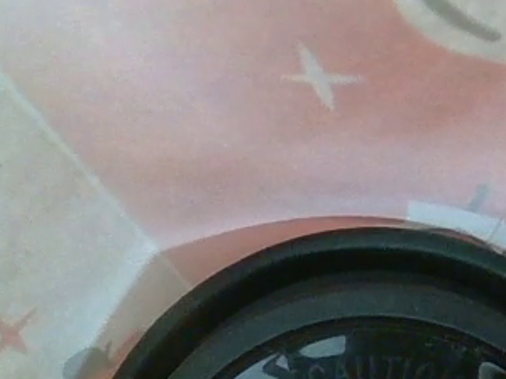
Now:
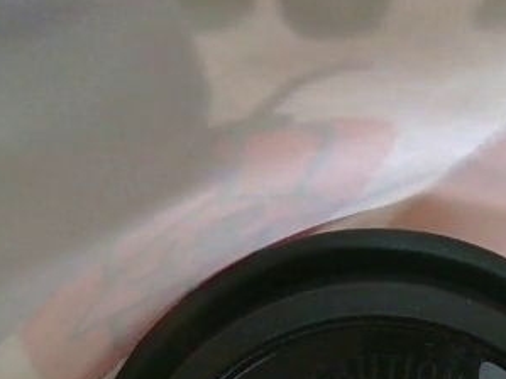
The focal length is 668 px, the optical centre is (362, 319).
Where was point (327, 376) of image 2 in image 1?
moved
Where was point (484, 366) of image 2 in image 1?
moved
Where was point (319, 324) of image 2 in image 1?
moved
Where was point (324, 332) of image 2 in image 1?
moved
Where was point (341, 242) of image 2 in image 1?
moved
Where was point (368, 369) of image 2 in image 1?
moved
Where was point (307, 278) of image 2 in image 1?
on the gripper
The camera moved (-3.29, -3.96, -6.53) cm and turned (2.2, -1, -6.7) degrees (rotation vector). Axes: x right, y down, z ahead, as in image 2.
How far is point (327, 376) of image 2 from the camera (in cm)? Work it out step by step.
Same point in image 1: it moved, so can't triangulate
Estimated depth ~ 8.4 cm
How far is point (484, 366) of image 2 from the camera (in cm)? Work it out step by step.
Same point in image 1: it moved, so can't triangulate
Estimated depth ~ 8.4 cm
